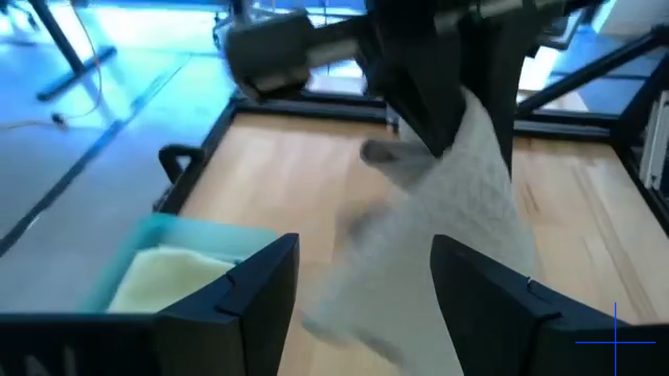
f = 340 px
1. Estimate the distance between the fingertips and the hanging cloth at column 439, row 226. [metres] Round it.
Around 0.05 m, I'd say.
